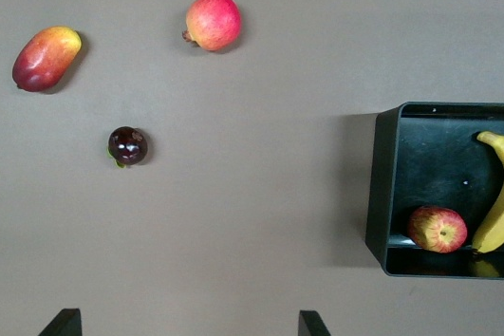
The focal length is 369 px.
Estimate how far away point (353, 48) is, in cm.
56.5
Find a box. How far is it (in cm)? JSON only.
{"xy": [384, 186], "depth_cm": 52.9}
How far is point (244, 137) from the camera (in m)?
0.597
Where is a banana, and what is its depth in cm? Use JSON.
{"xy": [499, 205], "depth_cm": 56.3}
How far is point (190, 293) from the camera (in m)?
0.646
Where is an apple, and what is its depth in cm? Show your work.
Pixel: (438, 230)
Edge pixels: (432, 251), (443, 208)
Apparent size = √((443 − 432)² + (251 − 208)²) = 44 px
Real size ≈ 6.5 cm
Distance = focal length × real size ÷ apparent size = 369 × 6.5 ÷ 44 = 54.5 cm
